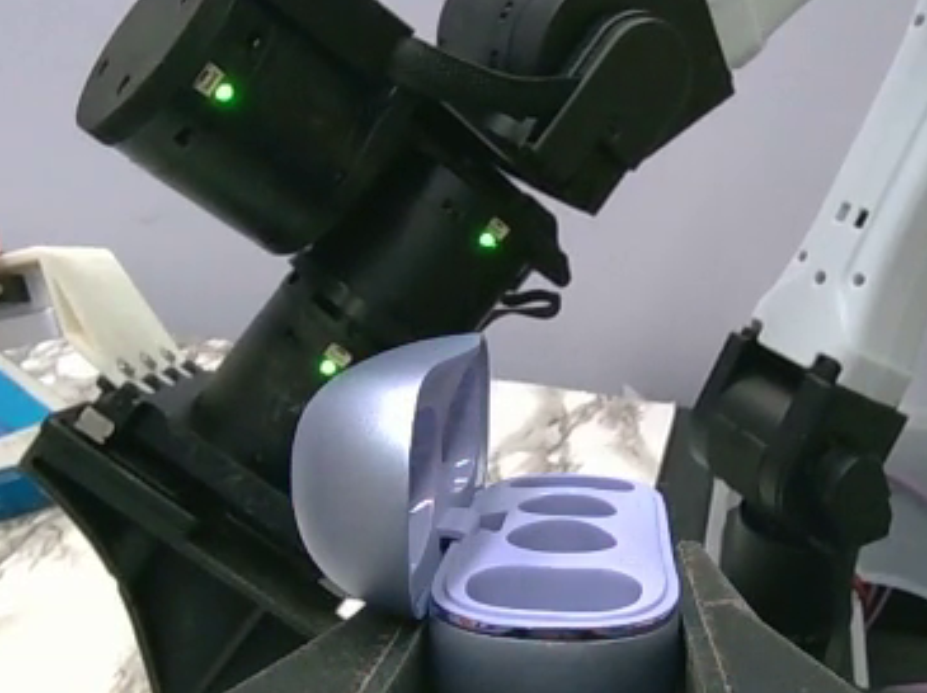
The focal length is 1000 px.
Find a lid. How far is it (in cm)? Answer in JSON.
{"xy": [389, 450], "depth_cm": 9.8}
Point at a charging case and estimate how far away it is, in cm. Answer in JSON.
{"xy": [542, 582], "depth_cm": 10.9}
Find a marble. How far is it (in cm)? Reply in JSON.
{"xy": [1, 620], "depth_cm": 47.0}
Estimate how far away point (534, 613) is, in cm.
10.0
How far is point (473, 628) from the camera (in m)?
0.099
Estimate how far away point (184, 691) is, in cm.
29.5
